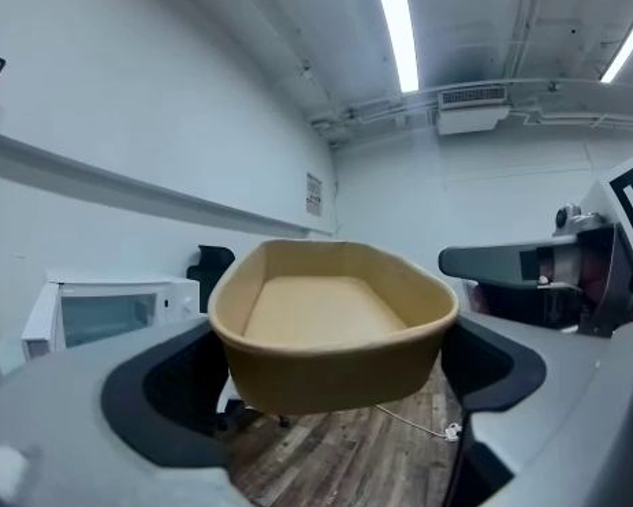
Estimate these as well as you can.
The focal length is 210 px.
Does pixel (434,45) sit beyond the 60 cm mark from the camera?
Yes
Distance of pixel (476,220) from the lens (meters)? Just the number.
2.344
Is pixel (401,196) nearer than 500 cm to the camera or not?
Yes
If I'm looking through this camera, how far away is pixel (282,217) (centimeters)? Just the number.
215.3
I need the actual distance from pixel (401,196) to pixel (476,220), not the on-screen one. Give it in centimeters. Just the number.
114.7
